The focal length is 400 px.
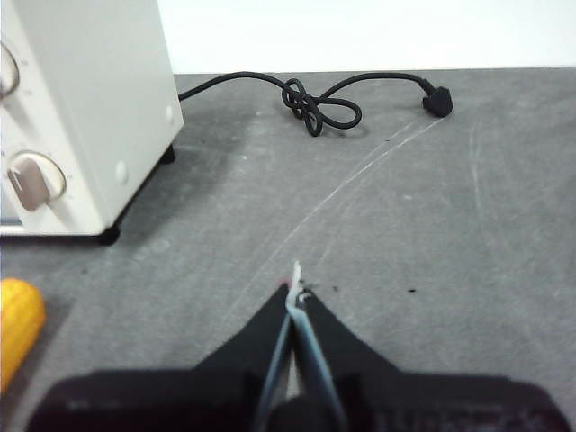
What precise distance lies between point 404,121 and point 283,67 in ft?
0.948

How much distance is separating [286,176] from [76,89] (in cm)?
20.7

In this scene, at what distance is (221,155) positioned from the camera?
1.519ft

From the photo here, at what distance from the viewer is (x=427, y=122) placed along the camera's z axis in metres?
0.507

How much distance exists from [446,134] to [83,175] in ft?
1.262

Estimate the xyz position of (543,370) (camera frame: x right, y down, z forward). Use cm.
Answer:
(13.8, 8.7, 22.6)

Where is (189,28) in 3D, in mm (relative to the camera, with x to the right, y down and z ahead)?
(-178, -314, 686)

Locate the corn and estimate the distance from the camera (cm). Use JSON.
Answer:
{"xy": [19, 326], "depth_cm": 24.1}

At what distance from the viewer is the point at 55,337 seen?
26.3 cm

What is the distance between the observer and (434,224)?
1.107 feet

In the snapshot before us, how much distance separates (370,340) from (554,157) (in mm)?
309

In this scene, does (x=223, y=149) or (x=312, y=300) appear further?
(x=223, y=149)

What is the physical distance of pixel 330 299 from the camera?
27.8cm

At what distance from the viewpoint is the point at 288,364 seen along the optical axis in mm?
114

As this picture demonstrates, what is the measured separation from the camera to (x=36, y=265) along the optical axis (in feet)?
1.056

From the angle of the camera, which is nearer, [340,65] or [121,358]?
[121,358]

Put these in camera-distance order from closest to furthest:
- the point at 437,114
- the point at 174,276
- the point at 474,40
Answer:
the point at 174,276, the point at 437,114, the point at 474,40

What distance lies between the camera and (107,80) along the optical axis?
297 mm
